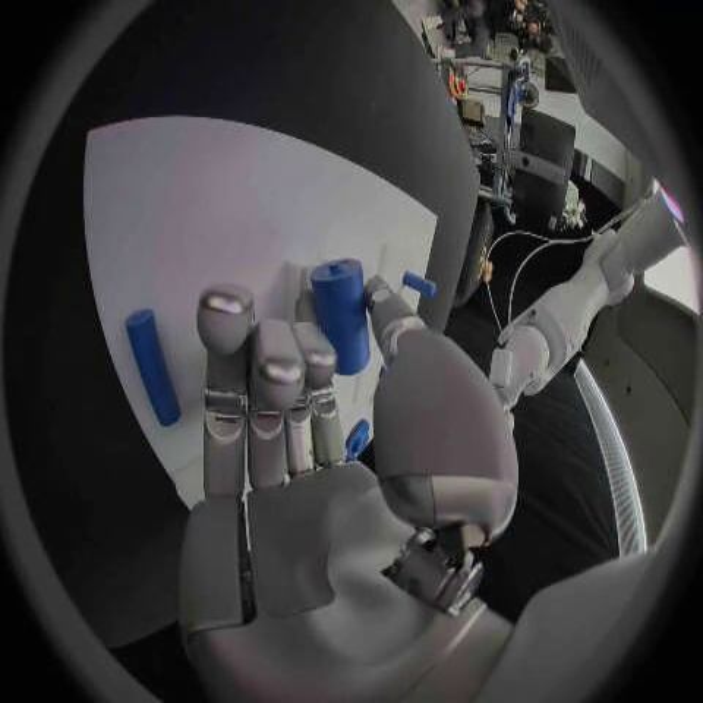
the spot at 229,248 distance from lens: 9.2 centimetres
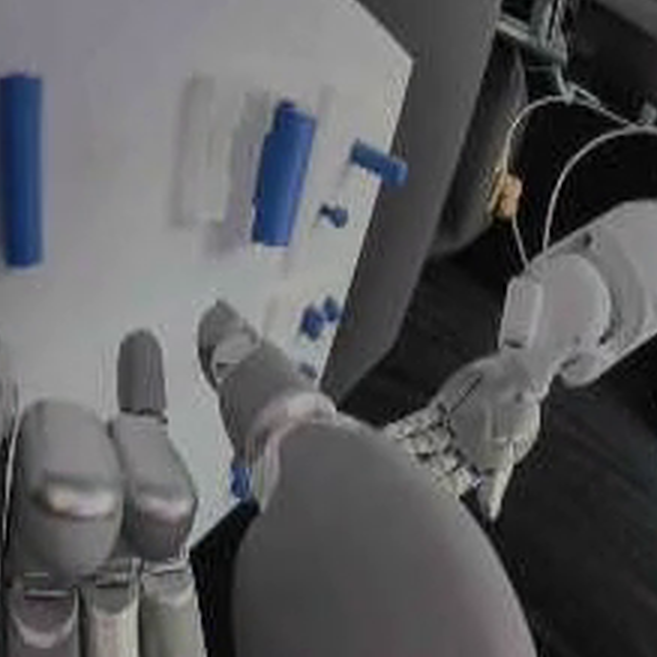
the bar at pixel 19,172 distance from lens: 9.8 centimetres
